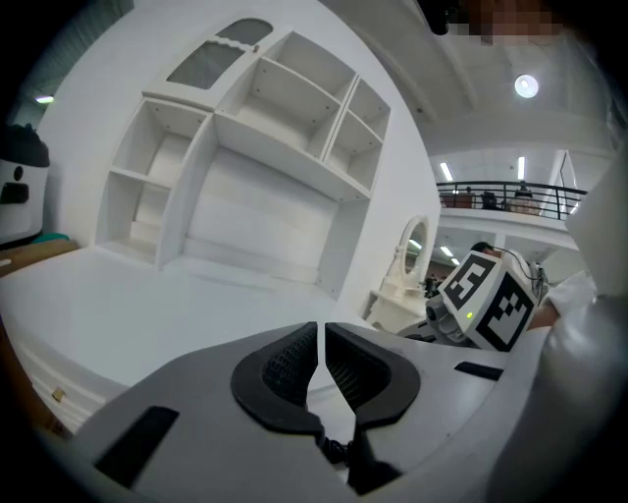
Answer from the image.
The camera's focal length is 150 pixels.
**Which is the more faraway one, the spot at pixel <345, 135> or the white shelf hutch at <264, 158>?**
the spot at pixel <345, 135>

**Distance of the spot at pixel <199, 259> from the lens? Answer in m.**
about 0.523 m

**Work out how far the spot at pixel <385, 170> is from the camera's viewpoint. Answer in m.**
about 0.985 m

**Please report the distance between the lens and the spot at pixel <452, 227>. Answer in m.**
about 2.826 m

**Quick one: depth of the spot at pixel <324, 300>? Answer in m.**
about 0.640 m

